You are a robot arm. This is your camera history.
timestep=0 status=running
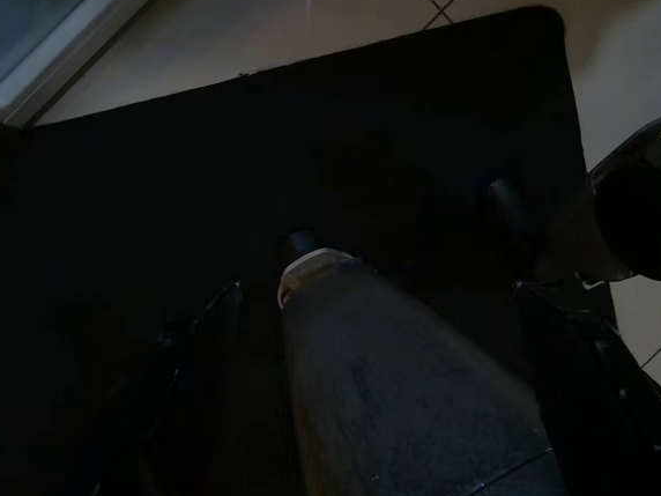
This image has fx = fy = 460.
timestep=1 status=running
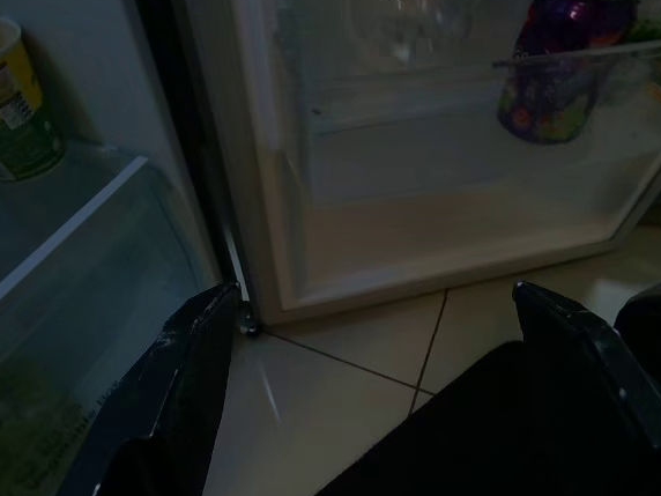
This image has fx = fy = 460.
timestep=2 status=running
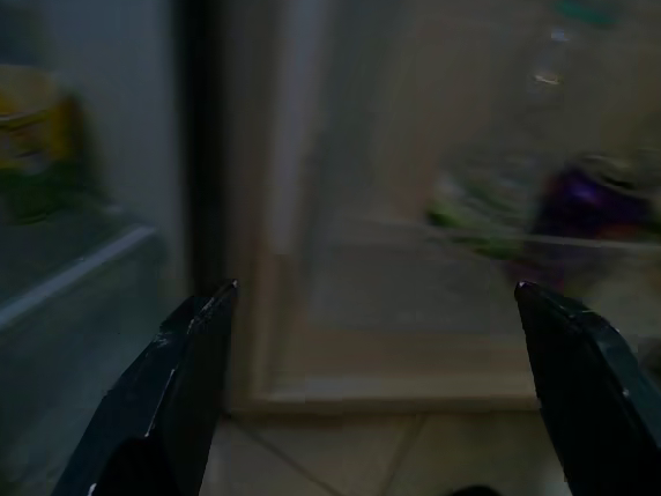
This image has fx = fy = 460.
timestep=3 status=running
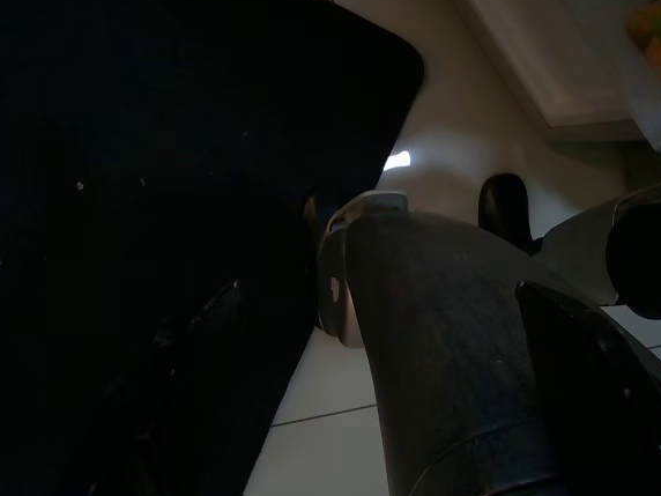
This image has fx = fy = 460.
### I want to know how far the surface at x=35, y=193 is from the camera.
546 millimeters

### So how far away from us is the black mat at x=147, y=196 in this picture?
563 millimeters

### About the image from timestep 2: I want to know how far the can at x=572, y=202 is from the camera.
298 millimeters

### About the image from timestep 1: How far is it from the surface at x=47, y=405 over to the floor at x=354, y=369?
342 millimeters

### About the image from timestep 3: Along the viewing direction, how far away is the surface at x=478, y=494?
92 millimeters

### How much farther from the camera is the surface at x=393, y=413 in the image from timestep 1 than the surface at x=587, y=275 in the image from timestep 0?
167 millimeters

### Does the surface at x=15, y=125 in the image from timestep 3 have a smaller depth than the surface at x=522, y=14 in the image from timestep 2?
no

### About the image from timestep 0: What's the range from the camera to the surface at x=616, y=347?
76 millimeters

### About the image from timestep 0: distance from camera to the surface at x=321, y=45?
595 millimeters

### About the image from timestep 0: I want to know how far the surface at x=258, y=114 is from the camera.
601 millimeters

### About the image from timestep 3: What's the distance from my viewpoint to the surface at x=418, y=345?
135 millimeters

